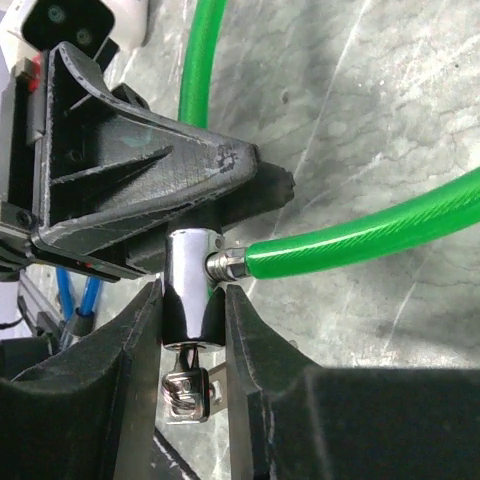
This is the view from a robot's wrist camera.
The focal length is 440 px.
Input: With respect to the TCP, which is closer, the key at <185, 393> or the lock cylinder at <185, 262>?
Output: The lock cylinder
